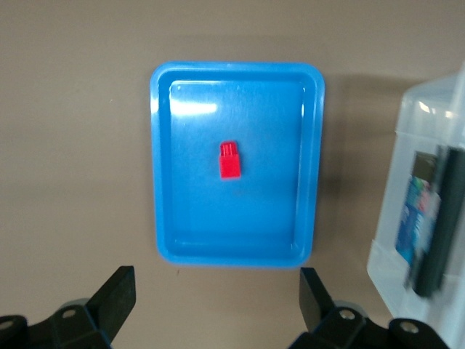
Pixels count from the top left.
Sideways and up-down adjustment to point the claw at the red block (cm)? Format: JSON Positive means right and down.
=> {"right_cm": 0.3, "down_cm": -6.6}
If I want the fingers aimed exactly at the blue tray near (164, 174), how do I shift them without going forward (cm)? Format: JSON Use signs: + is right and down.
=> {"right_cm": -10.6, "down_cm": -4.0}
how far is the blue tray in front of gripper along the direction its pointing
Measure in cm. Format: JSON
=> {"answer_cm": 30.6}
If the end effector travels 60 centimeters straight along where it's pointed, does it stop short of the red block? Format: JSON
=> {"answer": false}
